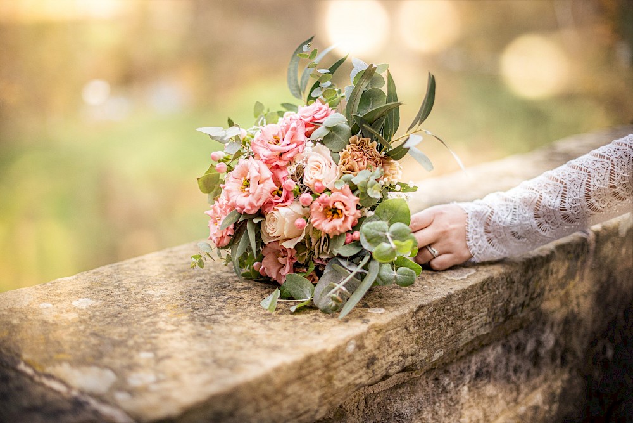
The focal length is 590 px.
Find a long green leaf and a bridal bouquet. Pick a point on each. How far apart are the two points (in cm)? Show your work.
Long green leaf: at (392, 112), depth: about 74.3 cm
Bridal bouquet: at (318, 188), depth: about 70.4 cm
Gap in the image plane: about 13.5 cm
Depth gap = 74.3 - 70.4 = 3.9 cm
Distance = sqrt(gap in the image plane^2 + depth gap^2) = sqrt(13.5^2 + 3.9^2) = 14.1 cm
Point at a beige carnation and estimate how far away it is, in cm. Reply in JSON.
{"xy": [359, 156], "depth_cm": 72.0}
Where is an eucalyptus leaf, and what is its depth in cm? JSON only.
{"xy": [295, 70], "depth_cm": 83.5}
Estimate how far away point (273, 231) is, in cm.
71.8
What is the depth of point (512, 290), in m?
0.86
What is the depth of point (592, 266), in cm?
104.0
